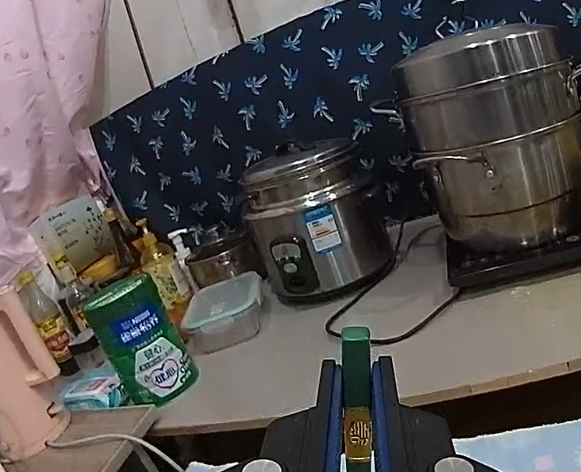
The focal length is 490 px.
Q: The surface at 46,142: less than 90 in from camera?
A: Yes
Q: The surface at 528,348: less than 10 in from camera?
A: No
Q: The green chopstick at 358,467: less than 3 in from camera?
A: No
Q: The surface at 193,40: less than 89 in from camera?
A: Yes
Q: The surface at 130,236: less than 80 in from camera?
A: Yes
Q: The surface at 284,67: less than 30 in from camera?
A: No
